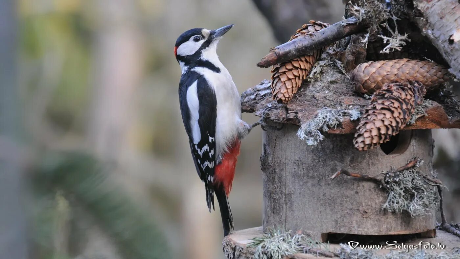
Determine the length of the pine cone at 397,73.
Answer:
90 mm
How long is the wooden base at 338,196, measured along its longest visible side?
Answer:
165 mm
